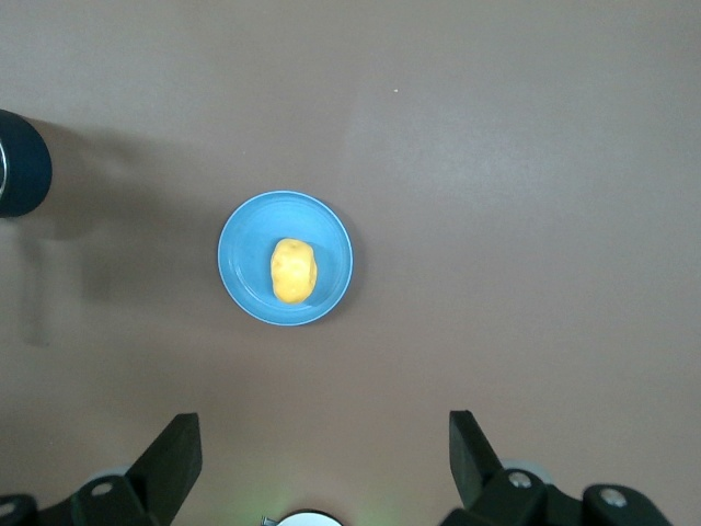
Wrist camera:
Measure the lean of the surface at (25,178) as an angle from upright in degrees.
3°
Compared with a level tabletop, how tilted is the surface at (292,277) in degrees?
3°
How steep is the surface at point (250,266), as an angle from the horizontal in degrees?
6°
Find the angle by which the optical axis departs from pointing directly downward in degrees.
11°
